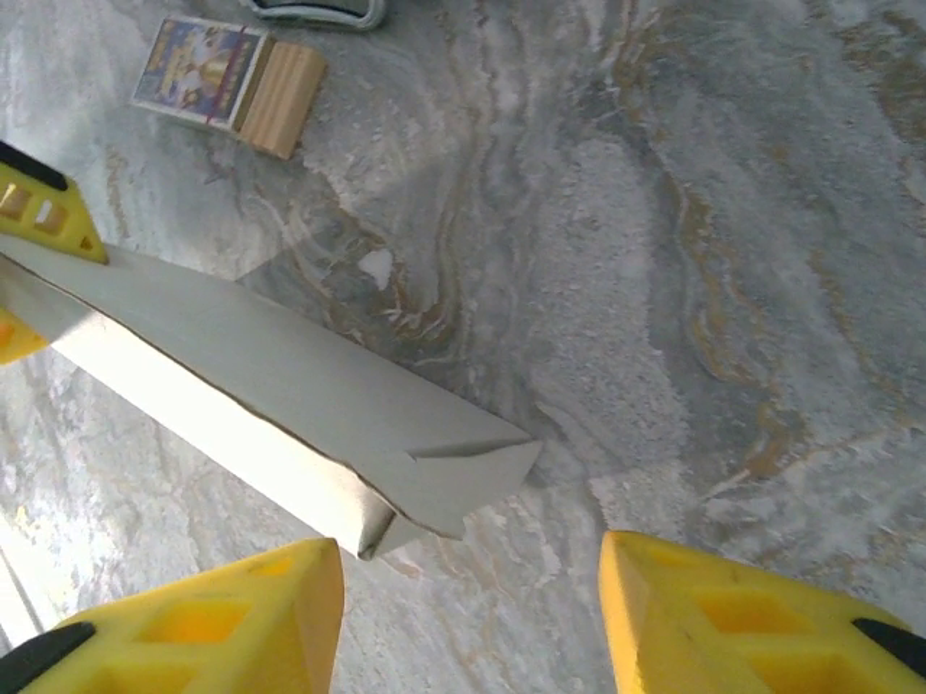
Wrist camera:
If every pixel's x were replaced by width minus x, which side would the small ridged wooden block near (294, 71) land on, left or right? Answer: Right
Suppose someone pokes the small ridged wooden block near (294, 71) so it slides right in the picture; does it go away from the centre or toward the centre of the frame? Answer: Toward the centre
